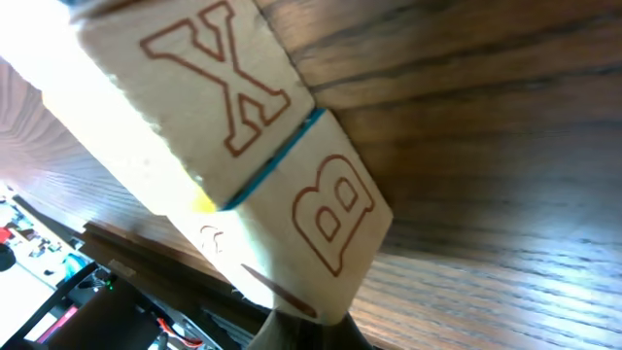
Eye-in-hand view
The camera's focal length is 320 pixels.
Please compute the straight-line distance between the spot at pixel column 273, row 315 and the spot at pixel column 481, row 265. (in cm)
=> roughly 4.8 cm
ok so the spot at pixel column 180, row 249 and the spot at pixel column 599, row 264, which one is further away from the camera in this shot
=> the spot at pixel column 180, row 249
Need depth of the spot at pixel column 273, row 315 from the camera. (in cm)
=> roughly 6.6 cm
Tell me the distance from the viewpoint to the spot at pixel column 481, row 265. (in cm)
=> roughly 7.2 cm
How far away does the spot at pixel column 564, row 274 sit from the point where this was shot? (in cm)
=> roughly 6.2 cm
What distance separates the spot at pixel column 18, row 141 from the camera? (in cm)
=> roughly 25.9 cm
